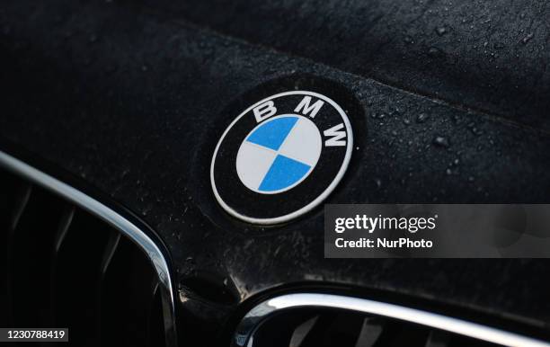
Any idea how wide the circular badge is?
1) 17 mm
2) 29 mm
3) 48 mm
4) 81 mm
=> 4) 81 mm
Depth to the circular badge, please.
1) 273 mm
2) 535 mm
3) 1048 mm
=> 2) 535 mm
